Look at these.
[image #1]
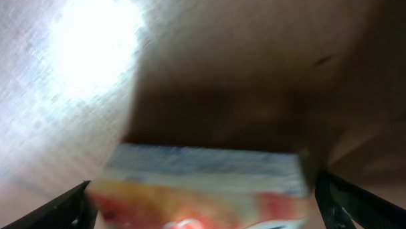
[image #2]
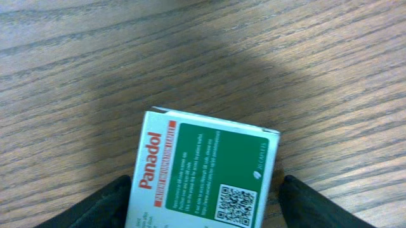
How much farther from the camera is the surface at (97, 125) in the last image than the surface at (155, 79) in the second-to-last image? 29 millimetres.
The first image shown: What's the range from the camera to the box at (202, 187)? 78 millimetres.
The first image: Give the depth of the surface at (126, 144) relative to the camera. 95 millimetres.
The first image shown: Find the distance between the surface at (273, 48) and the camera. 67 millimetres.
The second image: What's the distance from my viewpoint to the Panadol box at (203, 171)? 75 millimetres.
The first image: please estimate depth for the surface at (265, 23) 64 millimetres.
